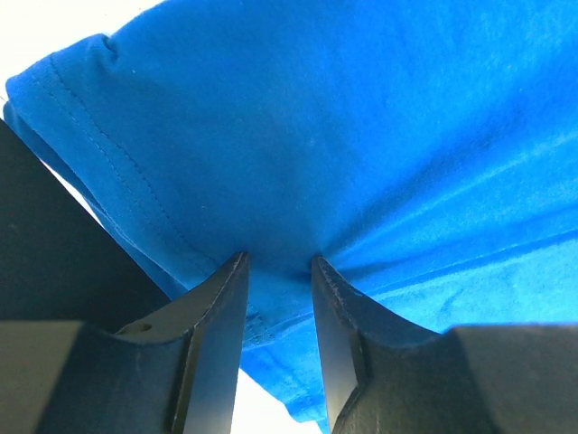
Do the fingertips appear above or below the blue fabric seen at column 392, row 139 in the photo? below
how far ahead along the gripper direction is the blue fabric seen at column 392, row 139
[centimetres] 0.9 centimetres
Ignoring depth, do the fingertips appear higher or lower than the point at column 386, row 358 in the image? higher
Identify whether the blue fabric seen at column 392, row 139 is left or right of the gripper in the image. right
